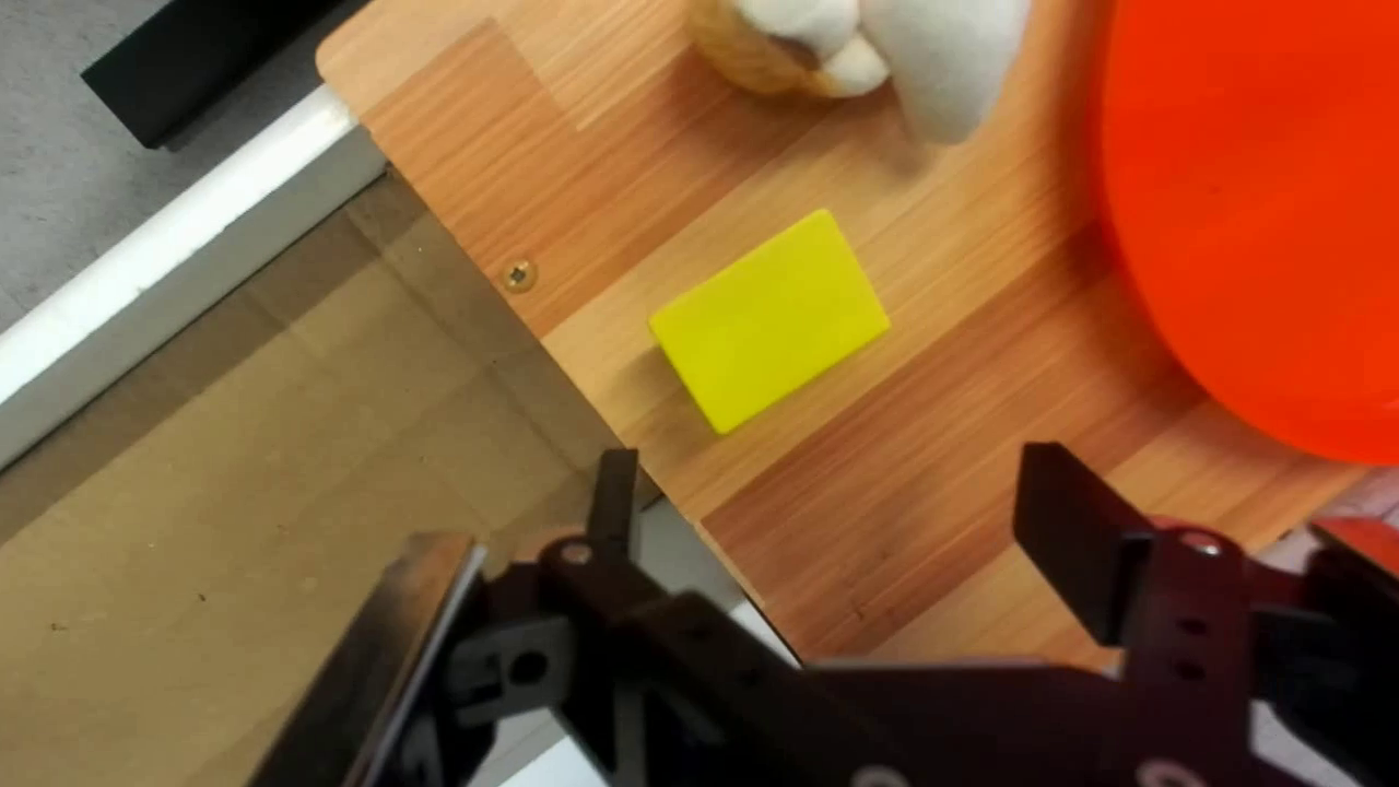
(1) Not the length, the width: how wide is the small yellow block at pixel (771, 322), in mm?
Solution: 26 mm
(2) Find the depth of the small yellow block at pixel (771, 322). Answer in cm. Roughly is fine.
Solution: 15 cm
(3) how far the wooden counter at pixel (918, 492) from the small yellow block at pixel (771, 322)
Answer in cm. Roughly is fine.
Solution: 7 cm
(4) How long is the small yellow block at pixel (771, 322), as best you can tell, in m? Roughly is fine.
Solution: 0.04 m
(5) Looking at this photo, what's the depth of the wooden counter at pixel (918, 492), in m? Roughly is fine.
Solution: 0.20 m
